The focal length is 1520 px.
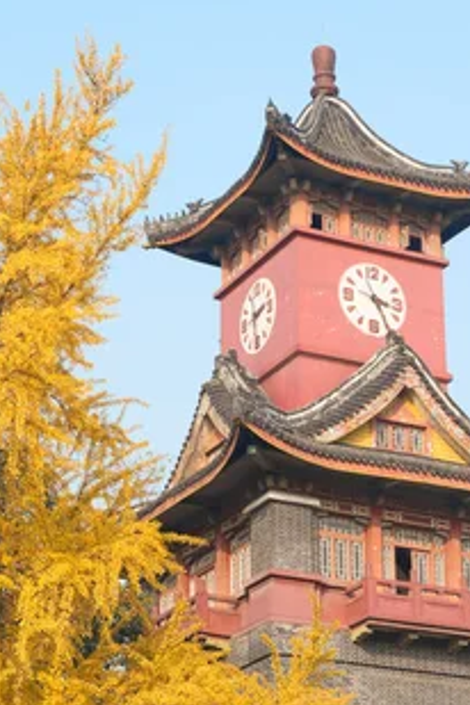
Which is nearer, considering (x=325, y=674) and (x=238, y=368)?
(x=325, y=674)

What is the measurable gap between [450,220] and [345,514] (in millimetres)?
8405

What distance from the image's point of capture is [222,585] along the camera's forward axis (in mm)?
25898

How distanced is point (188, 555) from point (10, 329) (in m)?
18.7

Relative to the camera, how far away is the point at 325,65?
33.4 m

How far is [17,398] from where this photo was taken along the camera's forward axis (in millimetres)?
9529

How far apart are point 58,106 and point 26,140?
1.18ft

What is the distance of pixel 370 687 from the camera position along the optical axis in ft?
77.8

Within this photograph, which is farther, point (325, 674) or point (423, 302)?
point (423, 302)

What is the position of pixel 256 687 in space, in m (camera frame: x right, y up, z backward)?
(0.15, -2.35, -10.51)

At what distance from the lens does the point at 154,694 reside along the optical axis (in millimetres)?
9685

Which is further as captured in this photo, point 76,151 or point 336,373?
point 336,373

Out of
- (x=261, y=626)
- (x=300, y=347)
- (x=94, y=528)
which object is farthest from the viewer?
(x=300, y=347)

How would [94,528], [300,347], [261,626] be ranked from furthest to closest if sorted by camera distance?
[300,347], [261,626], [94,528]

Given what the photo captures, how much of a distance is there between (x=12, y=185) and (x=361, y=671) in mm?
15054

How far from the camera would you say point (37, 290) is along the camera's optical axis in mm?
10395

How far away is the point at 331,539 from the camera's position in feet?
81.2

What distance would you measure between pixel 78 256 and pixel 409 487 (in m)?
15.9

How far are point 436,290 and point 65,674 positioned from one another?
69.3 feet

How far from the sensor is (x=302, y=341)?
2843 cm

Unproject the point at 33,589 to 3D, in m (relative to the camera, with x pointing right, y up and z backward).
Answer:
(-1.24, -1.45, -9.22)

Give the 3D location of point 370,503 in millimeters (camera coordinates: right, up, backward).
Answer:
(2265, -2506, -25261)

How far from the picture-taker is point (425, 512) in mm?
25780
